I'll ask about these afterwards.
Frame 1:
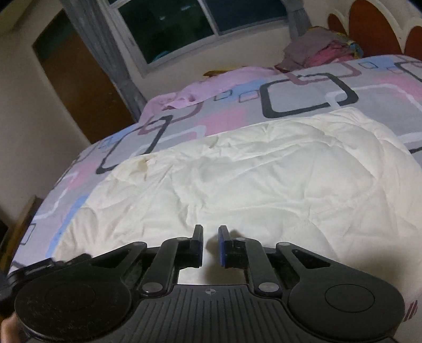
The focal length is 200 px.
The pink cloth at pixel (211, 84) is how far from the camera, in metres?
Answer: 0.90 metres
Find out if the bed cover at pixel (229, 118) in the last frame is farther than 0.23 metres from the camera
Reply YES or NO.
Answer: YES
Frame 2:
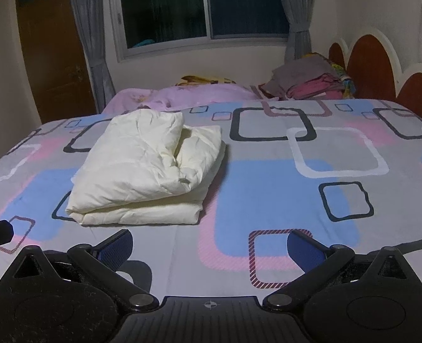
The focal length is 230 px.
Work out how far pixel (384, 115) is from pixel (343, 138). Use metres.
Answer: 0.35 metres
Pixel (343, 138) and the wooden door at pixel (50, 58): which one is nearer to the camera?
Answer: pixel (343, 138)
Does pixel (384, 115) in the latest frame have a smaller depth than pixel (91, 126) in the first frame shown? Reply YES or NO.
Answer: YES
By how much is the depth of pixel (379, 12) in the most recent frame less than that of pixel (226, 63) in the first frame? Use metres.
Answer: 0.74 metres
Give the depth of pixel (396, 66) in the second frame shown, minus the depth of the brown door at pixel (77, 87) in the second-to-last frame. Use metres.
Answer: -0.86 metres
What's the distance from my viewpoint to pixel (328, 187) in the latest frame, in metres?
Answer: 0.43 metres
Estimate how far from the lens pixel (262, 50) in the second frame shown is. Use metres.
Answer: 1.96 metres
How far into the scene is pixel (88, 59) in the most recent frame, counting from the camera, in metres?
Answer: 1.83 metres
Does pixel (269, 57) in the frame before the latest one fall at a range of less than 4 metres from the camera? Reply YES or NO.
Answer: YES
